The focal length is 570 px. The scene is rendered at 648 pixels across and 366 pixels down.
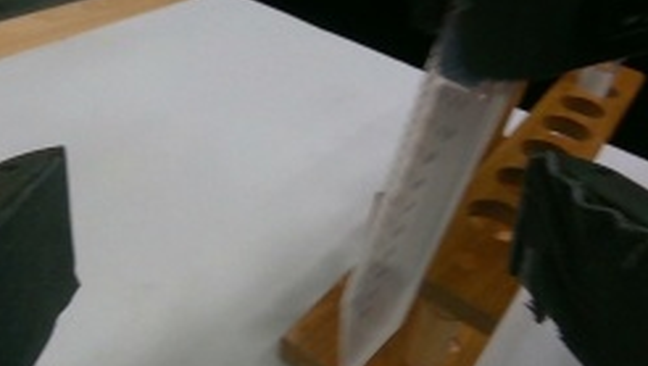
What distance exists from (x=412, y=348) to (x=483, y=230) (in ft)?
0.17

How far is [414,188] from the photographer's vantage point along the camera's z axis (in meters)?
0.13

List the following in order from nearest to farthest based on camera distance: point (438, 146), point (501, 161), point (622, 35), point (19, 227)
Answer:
1. point (19, 227)
2. point (622, 35)
3. point (438, 146)
4. point (501, 161)

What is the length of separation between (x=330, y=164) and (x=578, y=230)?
0.943ft

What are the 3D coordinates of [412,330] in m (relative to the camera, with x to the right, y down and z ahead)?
(0.031, 0.053, 0.215)

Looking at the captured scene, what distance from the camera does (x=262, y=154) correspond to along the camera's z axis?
0.37m

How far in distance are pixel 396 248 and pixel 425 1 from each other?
0.179 feet

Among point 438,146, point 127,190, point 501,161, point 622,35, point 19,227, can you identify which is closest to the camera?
point 19,227

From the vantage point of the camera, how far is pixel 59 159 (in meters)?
0.09

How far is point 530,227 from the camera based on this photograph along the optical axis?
9.9 centimetres

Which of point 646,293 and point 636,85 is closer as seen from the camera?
point 646,293

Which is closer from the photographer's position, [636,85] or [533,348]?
[533,348]

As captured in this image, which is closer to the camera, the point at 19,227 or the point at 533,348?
the point at 19,227

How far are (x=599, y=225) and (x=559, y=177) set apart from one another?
1.1cm

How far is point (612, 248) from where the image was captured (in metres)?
0.08

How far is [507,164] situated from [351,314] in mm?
127

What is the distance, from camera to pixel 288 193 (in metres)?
0.34

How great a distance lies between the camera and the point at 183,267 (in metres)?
0.28

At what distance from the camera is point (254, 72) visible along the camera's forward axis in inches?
17.78

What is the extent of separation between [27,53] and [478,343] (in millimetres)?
368

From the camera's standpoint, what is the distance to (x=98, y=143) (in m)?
0.34

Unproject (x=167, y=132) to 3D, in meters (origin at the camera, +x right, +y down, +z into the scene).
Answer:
(-0.103, -0.033, 0.365)

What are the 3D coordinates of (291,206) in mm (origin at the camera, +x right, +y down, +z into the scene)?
(-20, 13, 332)
